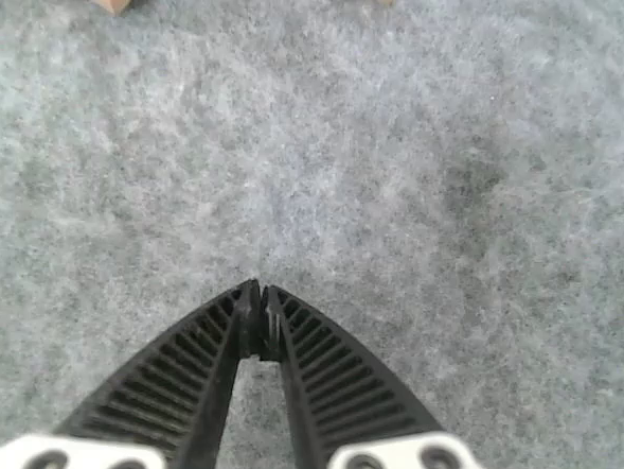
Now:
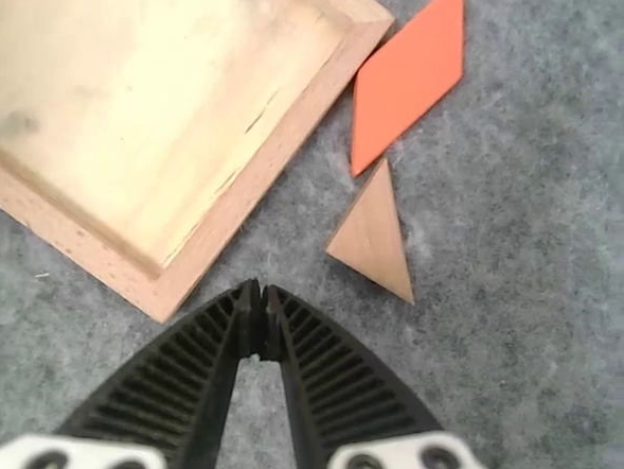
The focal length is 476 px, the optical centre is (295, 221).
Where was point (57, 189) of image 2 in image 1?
out of view
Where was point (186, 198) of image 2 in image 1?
out of view
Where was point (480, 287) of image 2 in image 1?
out of view
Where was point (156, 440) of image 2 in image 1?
on the gripper
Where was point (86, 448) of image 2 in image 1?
on the gripper
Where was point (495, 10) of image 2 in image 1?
out of view
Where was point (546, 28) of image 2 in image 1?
out of view
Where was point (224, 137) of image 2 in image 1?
out of view
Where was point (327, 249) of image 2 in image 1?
out of view
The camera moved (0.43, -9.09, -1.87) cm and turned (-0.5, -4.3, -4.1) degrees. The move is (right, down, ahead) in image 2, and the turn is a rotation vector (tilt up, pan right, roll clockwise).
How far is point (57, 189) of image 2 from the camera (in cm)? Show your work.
In image 1: out of view, so can't triangulate
Depth ≈ 14.9 cm
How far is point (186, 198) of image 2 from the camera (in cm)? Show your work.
In image 1: out of view, so can't triangulate
Depth ≈ 15.2 cm
